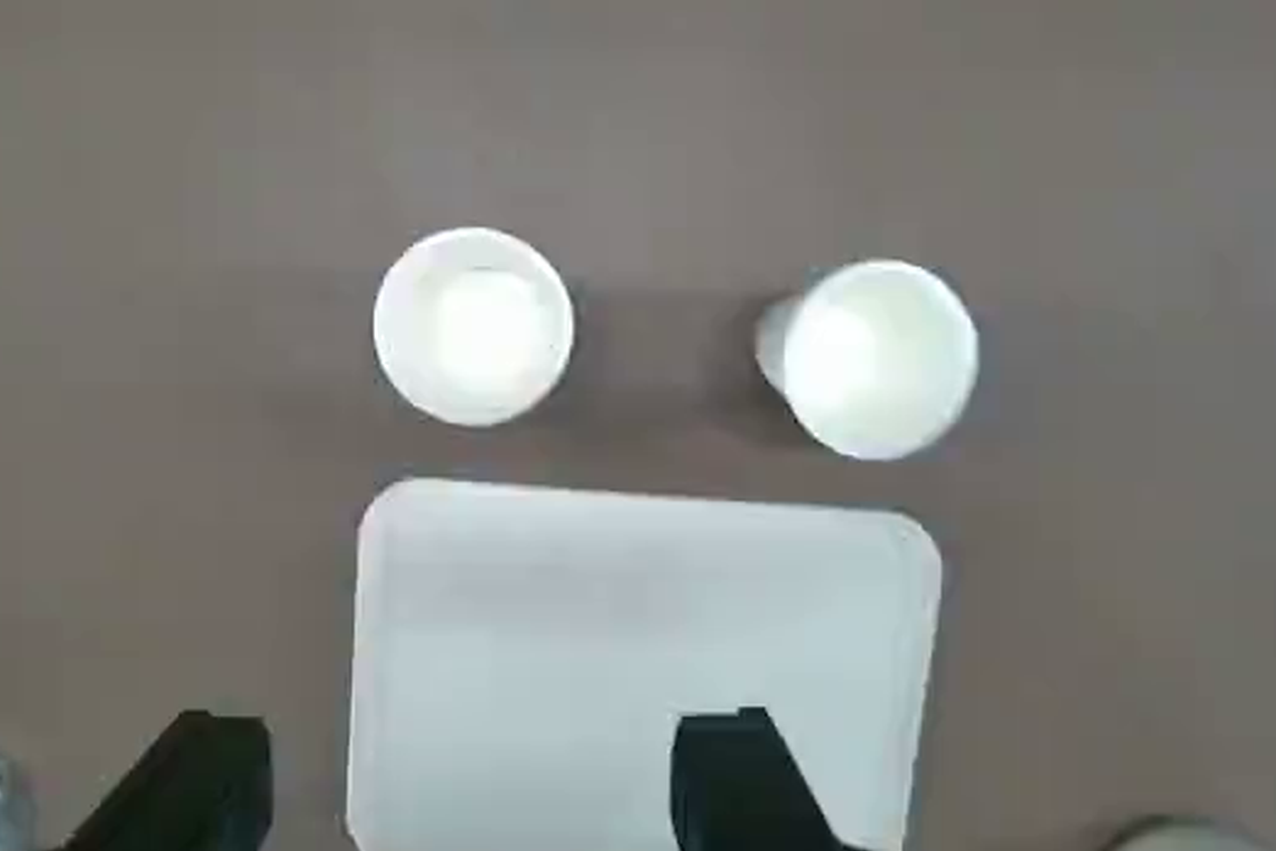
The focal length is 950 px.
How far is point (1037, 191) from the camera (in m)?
0.478
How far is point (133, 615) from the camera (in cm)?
50.3
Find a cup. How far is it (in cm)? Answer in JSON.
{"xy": [869, 355], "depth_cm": 42.7}
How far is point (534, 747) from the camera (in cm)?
51.0
